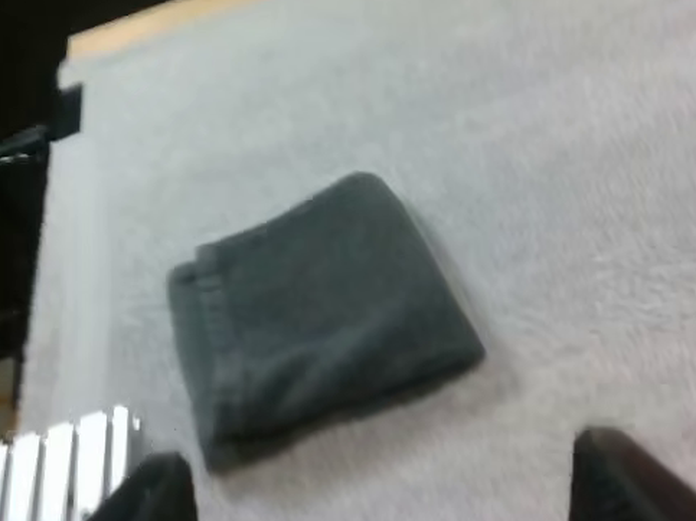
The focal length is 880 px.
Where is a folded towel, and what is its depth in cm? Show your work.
Location: (313, 317)
Edge pixels: (183, 373), (436, 261)
Apparent size = sqrt((436 - 183)**2 + (373 - 261)**2) = 277 px
Actual size ~ 14.3 cm
Depth = focal length * actual size / apparent size = 880 * 14.3 / 277 = 45.4 cm
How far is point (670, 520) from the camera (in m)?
0.078
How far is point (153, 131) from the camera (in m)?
0.628
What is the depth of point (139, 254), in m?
0.546
